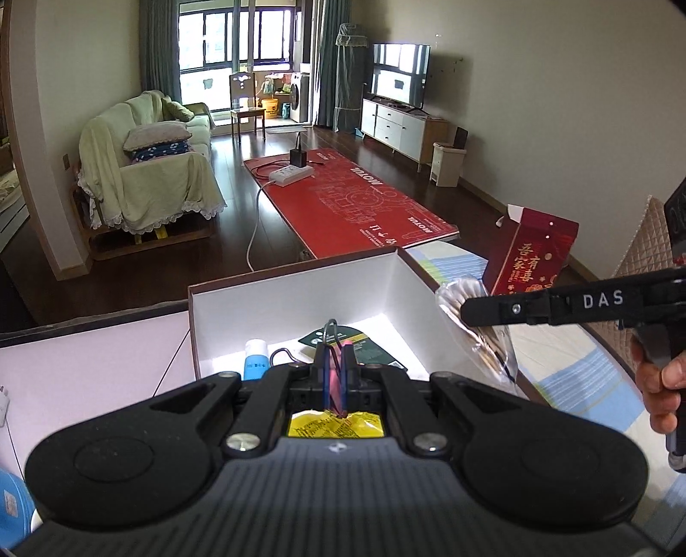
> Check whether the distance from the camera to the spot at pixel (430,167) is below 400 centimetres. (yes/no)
Yes
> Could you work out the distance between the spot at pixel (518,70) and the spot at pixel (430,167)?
142 centimetres
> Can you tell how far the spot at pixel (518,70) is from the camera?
188 centimetres
